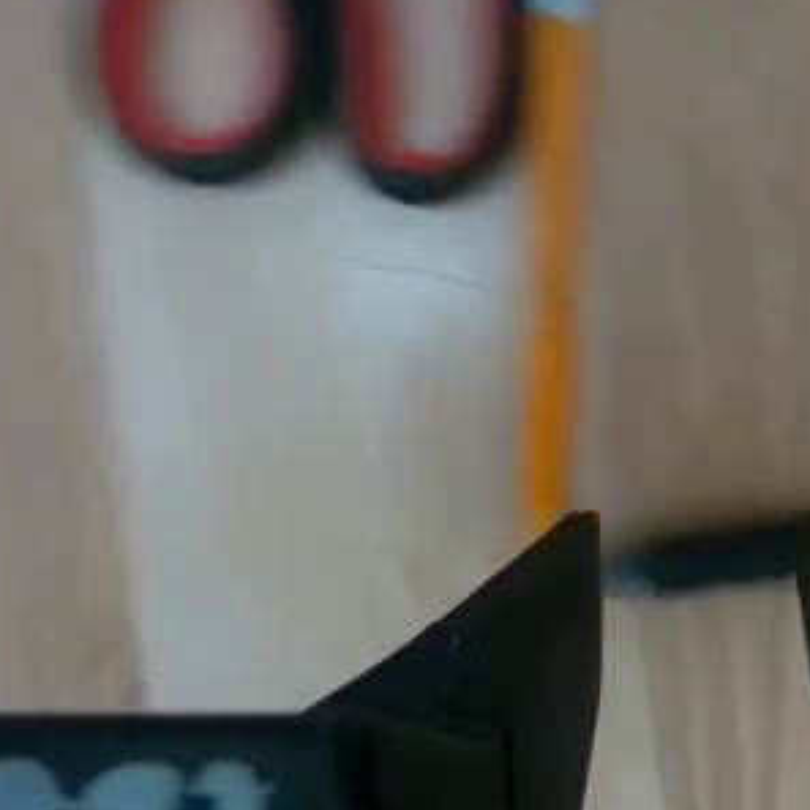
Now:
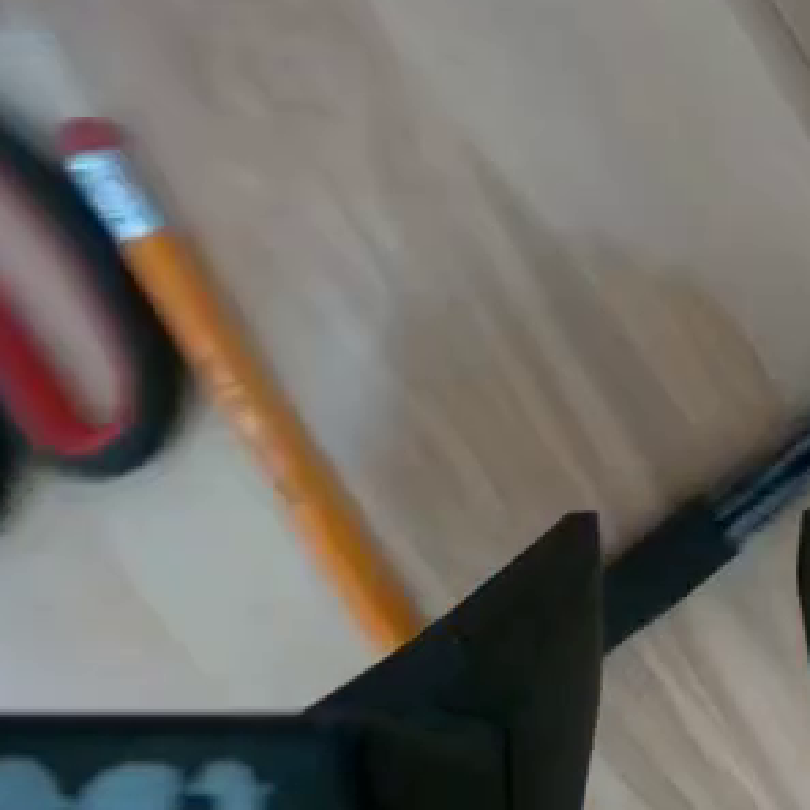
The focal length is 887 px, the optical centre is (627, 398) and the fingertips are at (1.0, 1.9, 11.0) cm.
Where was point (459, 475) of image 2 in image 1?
[685, 375]
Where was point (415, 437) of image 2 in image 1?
[667, 326]
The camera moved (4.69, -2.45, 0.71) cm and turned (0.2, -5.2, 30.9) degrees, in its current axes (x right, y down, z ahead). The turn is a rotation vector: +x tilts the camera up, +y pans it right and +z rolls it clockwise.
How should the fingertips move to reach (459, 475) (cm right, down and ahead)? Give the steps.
Match in image 1: (685, 375)
Lens distortion: small
With the camera's turn undone = (685, 375) rotated by (-0.2, 5.2, -30.9) degrees = (743, 330)
Disparity in x = 743 − 459 = 284 px
Pixels from centre = 743 − 627 = 116 px
Depth = (focal length × move right − pixels from centre × move ahead) ÷ disparity = (887 × 4.69 − 116 × 0.71) ÷ 284 = (4160.03 − 82.36) ÷ 284 = 4077.67 ÷ 284 = 14.4 cm
Right of the camera = (x − centre x) × depth ÷ focal length = (459 − 627) × 14.4 ÷ 887 = -2.7 cm
Down from the camera = (y − centre y) × depth ÷ focal length = (475 − 398) × 14.4 ÷ 887 = 1.3 cm
From the fingertips = (right, down, depth) − fingertips = (-2.7, 1.3, 14.4) − (1.0, 1.9, 11.0) = (-3.7, -0.6, 3.4) cm
Would closing now pinch that exact spot? no
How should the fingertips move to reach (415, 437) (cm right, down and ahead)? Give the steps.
Match in image 1: (667, 326)
Lens distortion: small
With the camera's turn undone = (667, 326) rotated by (-0.2, 5.2, -30.9) degrees = (702, 297)
Disparity in x = 702 − 415 = 287 px
Pixels from centre = 702 − 627 = 75 px
Depth = (focal length × move right − pixels from centre × move ahead) ÷ disparity = (887 × 4.69 − 75 × 0.71) ÷ 287 = (4160.03 − 53.25) ÷ 287 = 4106.78 ÷ 287 = 14.3 cm
Right of the camera = (x − centre x) × depth ÷ focal length = (415 − 627) × 14.3 ÷ 887 = -3.4 cm
Down from the camera = (y − centre y) × depth ÷ focal length = (437 − 398) × 14.3 ÷ 887 = 0.6 cm
From the fingertips = (right, down, depth) − fingertips = (-3.4, 0.6, 14.3) − (1.0, 1.9, 11.0) = (-4.4, -1.3, 3.3) cm
Would closing now pinch that exact spot? no
